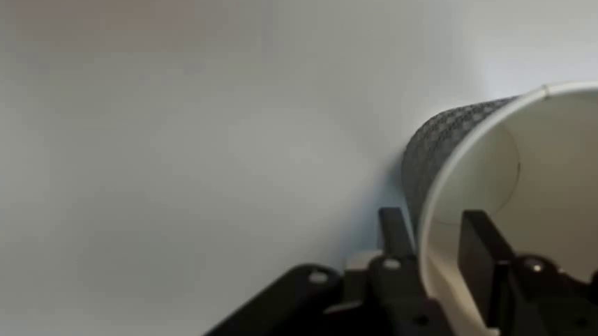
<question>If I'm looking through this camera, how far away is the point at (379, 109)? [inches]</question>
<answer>9.8 inches</answer>
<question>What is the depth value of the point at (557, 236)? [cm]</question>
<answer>20.6 centimeters</answer>
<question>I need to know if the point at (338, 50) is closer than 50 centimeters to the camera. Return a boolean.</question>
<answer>true</answer>
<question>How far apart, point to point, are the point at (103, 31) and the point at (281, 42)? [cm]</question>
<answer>8.2 centimeters</answer>
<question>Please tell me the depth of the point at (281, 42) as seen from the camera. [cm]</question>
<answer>24.5 centimeters</answer>
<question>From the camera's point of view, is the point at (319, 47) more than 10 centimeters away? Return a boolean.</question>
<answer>true</answer>
